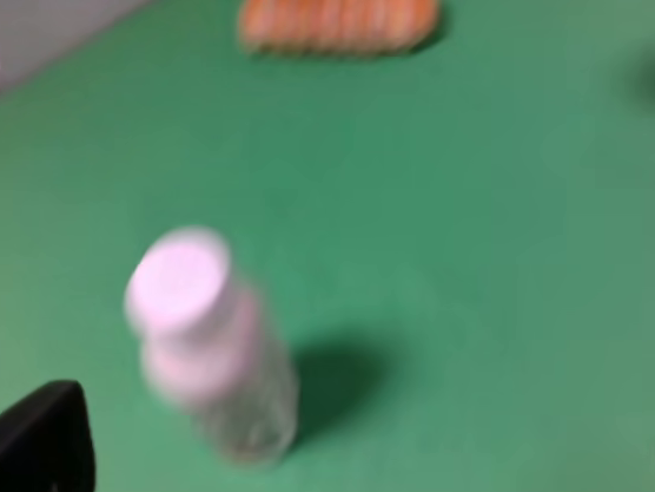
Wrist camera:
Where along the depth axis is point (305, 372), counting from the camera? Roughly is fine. Roughly 0.38 m from the viewpoint.
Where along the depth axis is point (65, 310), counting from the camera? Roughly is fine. Roughly 0.43 m from the viewpoint.
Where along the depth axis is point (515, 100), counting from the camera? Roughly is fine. Roughly 0.45 m from the viewpoint.
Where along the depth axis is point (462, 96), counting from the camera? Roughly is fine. Roughly 0.47 m from the viewpoint.
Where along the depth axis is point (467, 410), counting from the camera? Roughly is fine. Roughly 0.35 m from the viewpoint.
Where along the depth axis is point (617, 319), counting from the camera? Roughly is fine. Roughly 0.36 m from the viewpoint.
